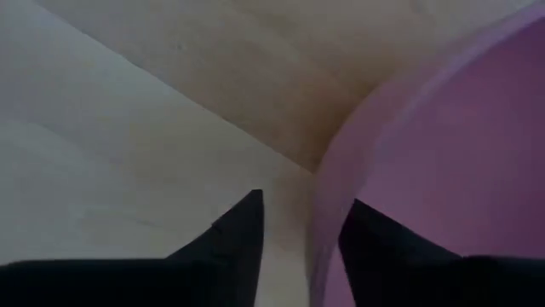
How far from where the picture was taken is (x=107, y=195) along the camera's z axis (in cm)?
13.2

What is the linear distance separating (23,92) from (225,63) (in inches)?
3.32

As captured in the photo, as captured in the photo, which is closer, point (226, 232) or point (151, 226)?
point (226, 232)

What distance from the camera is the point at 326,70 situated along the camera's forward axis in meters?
0.126

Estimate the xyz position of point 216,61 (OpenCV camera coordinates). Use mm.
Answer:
(-25, -40, 119)

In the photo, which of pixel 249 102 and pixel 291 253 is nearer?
pixel 249 102

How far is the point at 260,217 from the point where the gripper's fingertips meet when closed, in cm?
2.8

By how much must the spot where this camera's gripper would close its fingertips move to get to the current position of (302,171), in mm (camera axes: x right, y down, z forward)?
(4, -10, 31)

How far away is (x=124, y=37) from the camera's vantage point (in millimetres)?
112

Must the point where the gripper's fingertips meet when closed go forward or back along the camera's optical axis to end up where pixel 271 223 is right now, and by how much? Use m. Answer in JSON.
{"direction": "forward", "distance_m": 0.038}

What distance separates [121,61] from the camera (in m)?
0.115

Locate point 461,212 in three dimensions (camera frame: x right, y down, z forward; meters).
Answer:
(0.098, 0.030, 0.144)

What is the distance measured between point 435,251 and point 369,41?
0.097m

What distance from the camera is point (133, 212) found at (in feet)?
0.447

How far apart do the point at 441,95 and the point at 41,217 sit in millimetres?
196

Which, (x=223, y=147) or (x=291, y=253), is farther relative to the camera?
(x=291, y=253)

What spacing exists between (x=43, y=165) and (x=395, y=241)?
14.7 cm

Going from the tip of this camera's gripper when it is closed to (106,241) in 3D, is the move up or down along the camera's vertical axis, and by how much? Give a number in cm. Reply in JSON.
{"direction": "down", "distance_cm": 2.5}

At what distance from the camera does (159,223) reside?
14.0 cm

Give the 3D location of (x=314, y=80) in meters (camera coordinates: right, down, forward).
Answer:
(0.018, -0.034, 0.127)

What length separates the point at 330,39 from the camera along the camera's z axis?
12.2cm

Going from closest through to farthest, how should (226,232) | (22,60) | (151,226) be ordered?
(226,232) → (22,60) → (151,226)

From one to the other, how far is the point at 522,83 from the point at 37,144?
220mm

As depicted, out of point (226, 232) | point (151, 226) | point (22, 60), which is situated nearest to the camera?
point (226, 232)

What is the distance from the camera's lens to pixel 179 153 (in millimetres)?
130

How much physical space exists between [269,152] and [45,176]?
10.4cm

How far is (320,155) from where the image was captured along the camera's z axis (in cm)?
13.9
